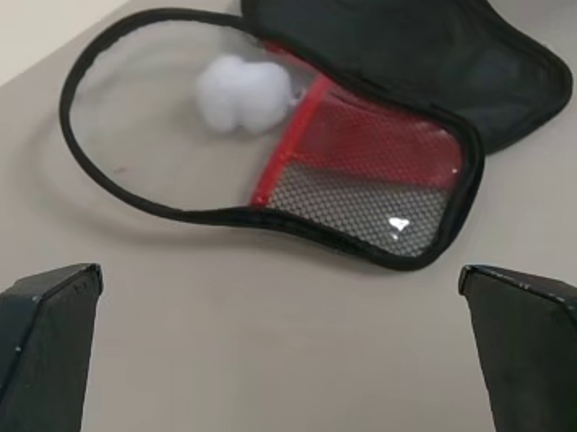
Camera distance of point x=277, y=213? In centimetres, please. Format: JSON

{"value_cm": 36}

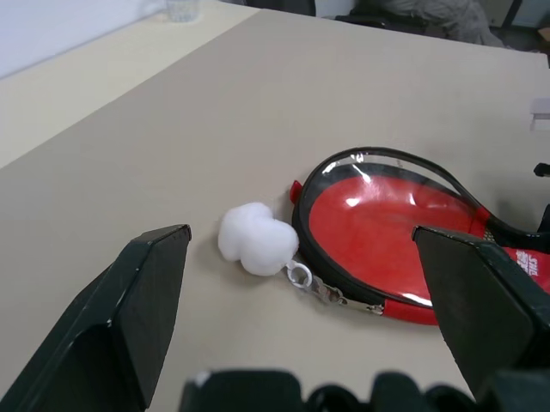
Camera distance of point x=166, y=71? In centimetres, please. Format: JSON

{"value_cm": 53}

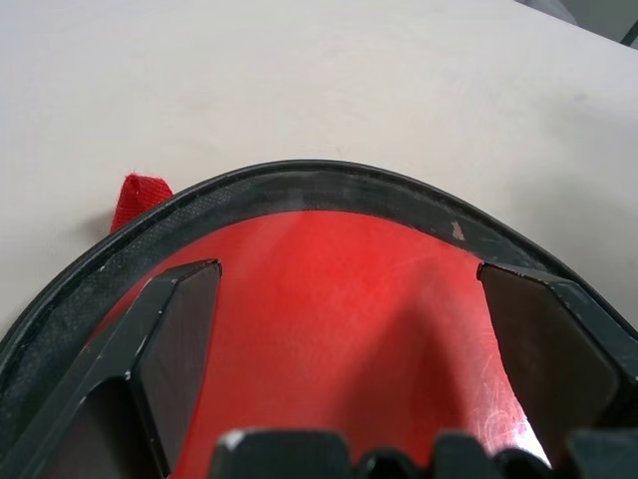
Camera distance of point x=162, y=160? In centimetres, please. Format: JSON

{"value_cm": 16}

